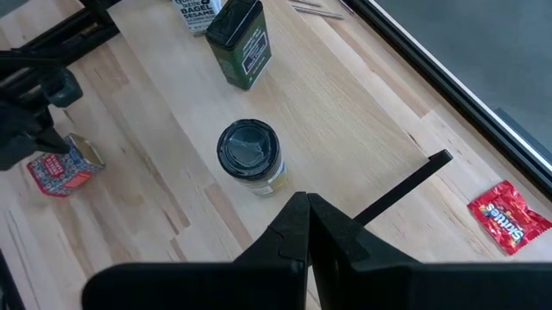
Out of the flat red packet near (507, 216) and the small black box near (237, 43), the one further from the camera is the flat red packet.
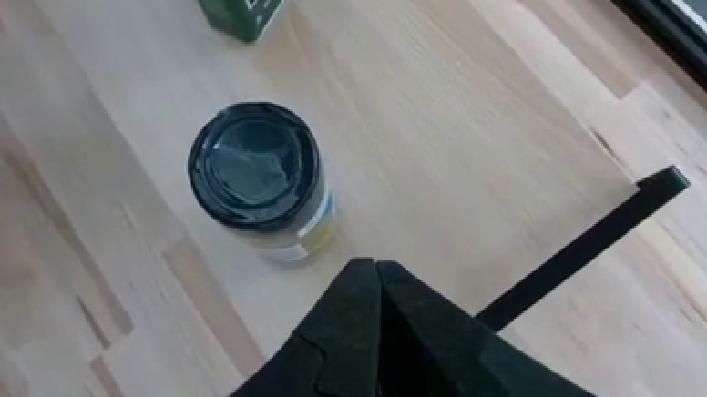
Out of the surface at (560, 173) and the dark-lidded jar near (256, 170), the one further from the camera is the surface at (560, 173).
